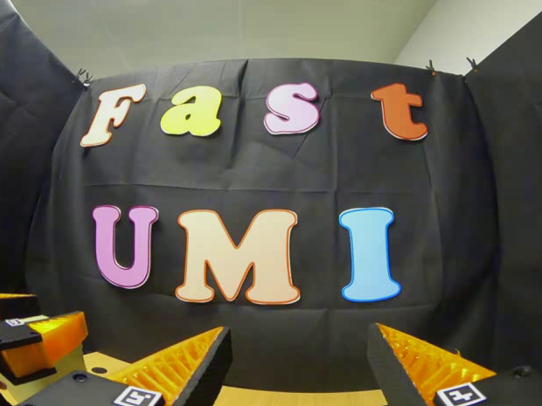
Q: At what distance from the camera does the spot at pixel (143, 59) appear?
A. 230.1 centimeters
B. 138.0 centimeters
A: A
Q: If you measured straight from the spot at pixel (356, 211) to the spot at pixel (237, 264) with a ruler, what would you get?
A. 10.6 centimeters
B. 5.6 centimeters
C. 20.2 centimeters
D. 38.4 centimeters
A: D
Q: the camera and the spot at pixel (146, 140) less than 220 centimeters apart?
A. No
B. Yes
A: B
